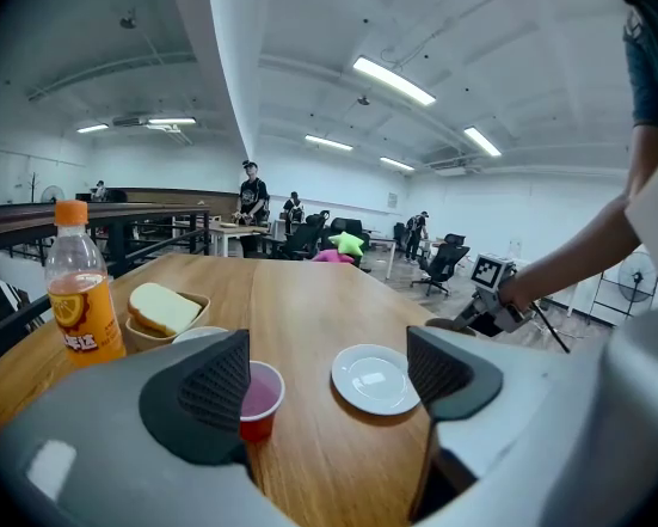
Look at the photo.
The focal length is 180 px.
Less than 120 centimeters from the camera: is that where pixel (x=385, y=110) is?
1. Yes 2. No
2.
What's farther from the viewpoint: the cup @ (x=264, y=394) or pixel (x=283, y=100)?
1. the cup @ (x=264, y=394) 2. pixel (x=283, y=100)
2.
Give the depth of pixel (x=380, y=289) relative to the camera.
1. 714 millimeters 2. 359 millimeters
1.
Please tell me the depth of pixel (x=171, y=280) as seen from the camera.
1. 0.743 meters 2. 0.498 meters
2.
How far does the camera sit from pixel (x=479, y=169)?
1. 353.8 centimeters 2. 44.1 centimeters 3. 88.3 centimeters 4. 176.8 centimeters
1.
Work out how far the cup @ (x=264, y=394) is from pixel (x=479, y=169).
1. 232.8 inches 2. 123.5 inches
1.
